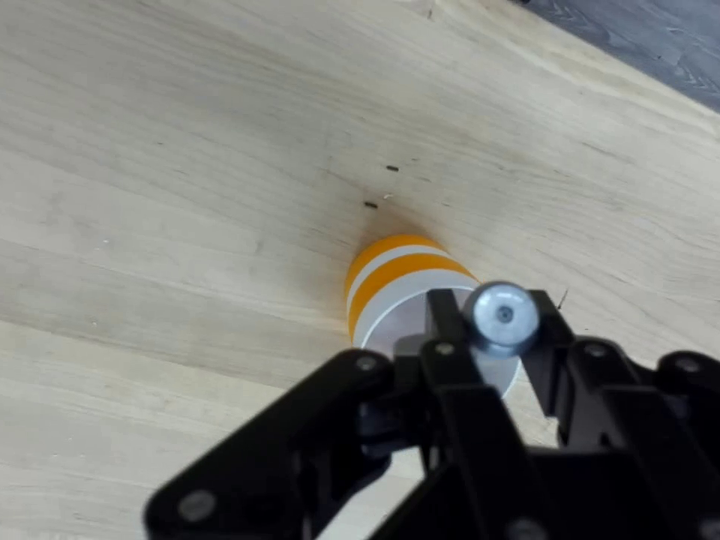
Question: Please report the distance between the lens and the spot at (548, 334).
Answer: The spot at (548, 334) is at a depth of 0.139 metres.

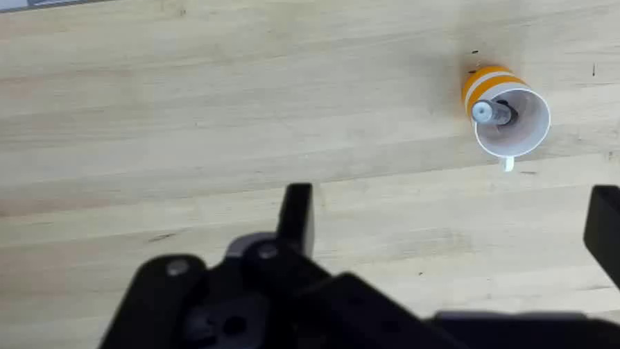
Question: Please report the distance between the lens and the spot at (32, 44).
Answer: The spot at (32, 44) is at a depth of 0.552 metres.

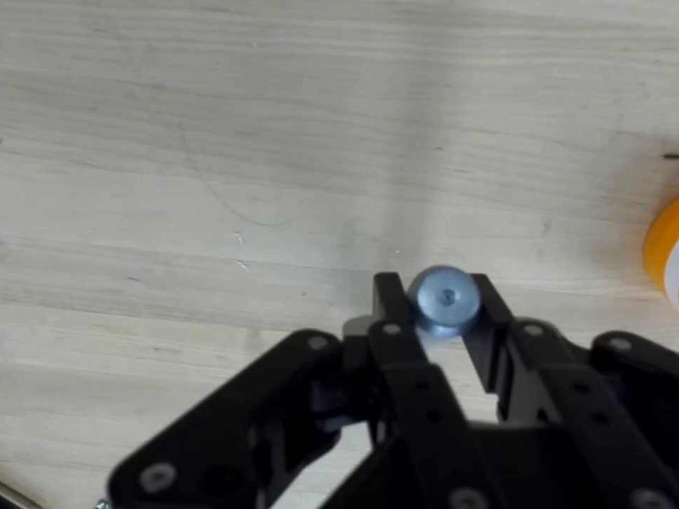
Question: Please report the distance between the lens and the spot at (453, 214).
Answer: The spot at (453, 214) is at a depth of 0.251 metres.

